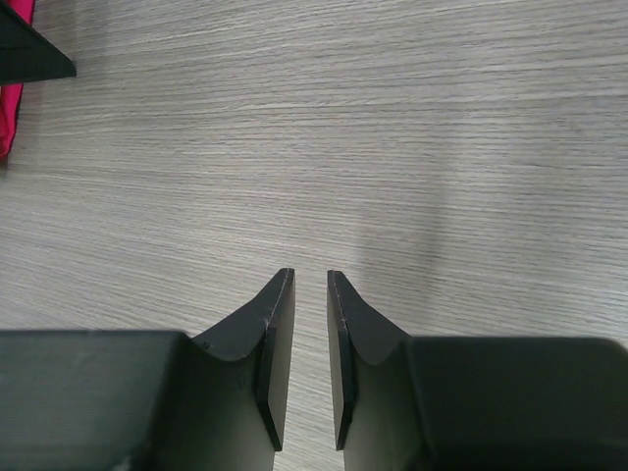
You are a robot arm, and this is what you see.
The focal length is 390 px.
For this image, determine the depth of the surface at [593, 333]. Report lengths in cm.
That's 16.7 centimeters.

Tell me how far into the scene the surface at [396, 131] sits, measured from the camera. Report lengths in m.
Approximately 0.202 meters.

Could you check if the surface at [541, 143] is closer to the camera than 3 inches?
no

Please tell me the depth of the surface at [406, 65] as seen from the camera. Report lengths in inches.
7.9 inches from the camera.

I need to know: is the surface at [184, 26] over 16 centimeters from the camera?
yes

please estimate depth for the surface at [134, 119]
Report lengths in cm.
Depth: 28.5 centimeters.

